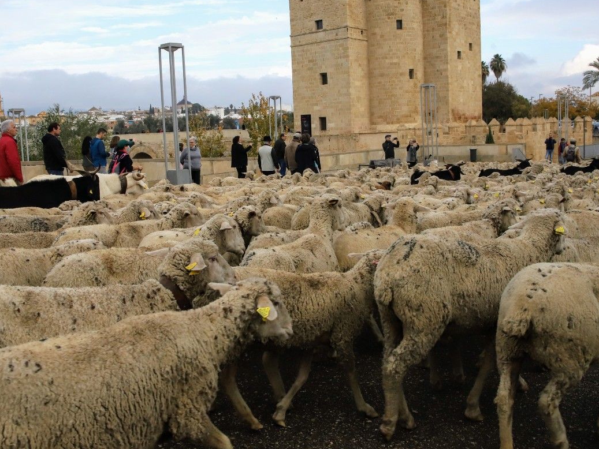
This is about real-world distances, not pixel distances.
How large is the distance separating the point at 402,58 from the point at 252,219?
42619 millimetres

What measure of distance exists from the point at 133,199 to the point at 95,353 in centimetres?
633

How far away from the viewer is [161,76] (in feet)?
55.2

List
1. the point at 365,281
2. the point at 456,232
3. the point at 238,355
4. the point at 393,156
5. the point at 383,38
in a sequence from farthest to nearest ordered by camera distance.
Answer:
the point at 383,38 > the point at 393,156 > the point at 456,232 > the point at 365,281 > the point at 238,355

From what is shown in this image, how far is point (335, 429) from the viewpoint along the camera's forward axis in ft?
14.6

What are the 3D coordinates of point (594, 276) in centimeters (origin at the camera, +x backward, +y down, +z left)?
(-434, 35, -200)

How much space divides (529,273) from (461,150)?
36.8 meters

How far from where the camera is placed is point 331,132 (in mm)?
46809

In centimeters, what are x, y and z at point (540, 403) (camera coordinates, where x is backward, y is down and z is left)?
(-396, 110, -148)

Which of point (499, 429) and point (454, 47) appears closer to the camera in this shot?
point (499, 429)

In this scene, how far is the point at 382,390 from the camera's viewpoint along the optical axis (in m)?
5.02

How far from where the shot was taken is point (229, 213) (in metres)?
7.92

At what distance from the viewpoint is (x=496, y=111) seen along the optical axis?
248 feet

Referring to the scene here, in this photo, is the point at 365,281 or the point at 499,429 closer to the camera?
the point at 499,429

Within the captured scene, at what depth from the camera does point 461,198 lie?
10.5 metres

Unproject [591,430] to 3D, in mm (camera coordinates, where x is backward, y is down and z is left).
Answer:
(-4415, 1406, -1995)

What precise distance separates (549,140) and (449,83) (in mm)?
15295

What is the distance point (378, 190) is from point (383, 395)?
19.3 ft

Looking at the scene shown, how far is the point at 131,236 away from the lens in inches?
258

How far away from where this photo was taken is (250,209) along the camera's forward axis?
6.54 m

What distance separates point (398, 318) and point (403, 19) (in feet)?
148

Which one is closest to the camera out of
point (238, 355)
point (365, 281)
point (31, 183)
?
point (238, 355)

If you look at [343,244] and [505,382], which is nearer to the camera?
[505,382]
